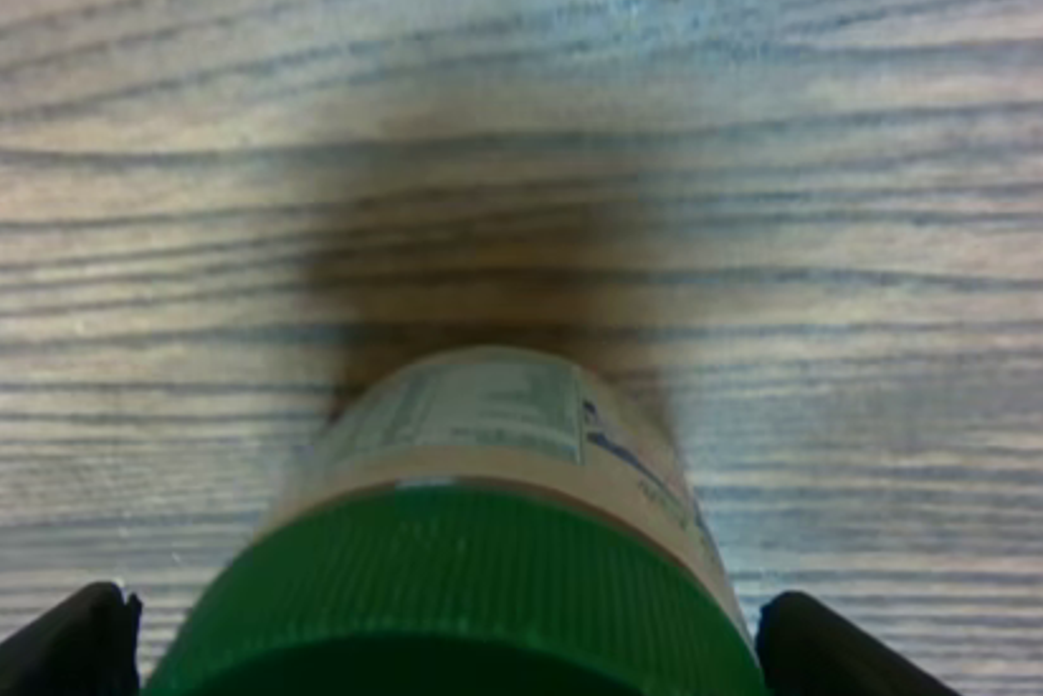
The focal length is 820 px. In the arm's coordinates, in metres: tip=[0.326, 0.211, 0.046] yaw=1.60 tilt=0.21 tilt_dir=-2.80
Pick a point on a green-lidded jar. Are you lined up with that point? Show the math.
Green-lidded jar: at (467, 628)
Going straight down, the gripper lands at: (489, 460)
Offset right in the image ≈ 0.002 m
Offset up in the image ≈ 0.019 m (measured parallel to the ground, though from here the point appears below the landing spot)
Image right, in the arm's axes = (cos(yaw), sin(yaw)) = (cos(1.60), sin(1.60)) = (-0.029, 1.000)
Image up, in the arm's axes = (-sin(yaw), cos(yaw)) = (-1.000, -0.029)
Move = offset right · image right + offset up · image up = 0.002 · (-0.029, 1.000) + 0.019 · (-1.000, -0.029) = (-0.019, 0.001) m
Target = tip + move = (0.326, 0.211) + (-0.019, 0.001) = (0.307, 0.212) m
Length of the move = √((-0.019)² + 0.001²) = 0.019 m
Lined up (within 0.02 m)? 0.019 < 0.02, so yes
